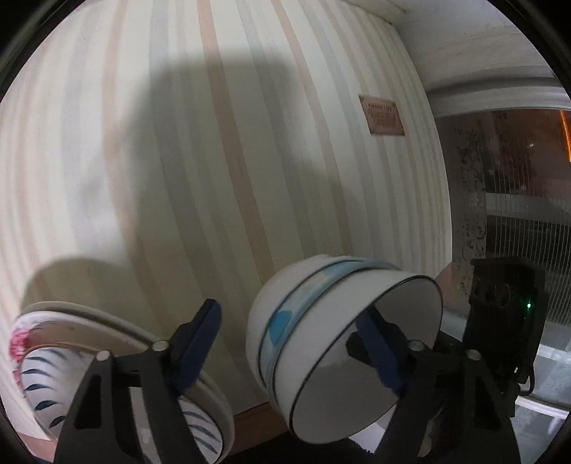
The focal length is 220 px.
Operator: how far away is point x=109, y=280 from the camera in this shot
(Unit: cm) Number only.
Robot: 10.9
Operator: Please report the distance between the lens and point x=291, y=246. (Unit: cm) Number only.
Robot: 17.0
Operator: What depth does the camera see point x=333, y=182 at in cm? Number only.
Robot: 18.2
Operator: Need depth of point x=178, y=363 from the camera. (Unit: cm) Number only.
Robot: 6.3
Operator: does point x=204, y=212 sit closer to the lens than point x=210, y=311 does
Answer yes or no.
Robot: No.
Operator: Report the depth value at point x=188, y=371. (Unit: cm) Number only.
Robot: 6.6
